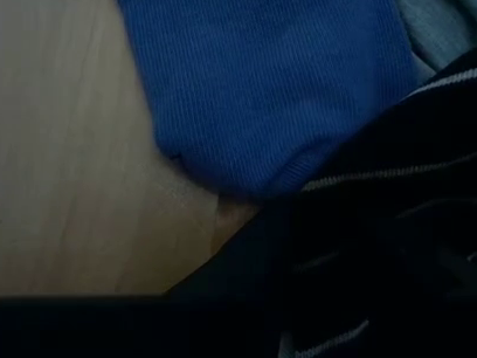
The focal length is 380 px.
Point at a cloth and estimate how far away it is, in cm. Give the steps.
Position in the image: (271, 46)
Opposite edges: (143, 80), (392, 4)
Apparent span = √((392 - 143)² + (80 - 4)²) = 260 px
True span ≈ 8.1 cm
Depth = focal length × true span / apparent span = 380 × 8.1 / 260 = 11.8 cm
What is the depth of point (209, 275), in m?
0.06
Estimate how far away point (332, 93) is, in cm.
11.0
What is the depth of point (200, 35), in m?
0.11
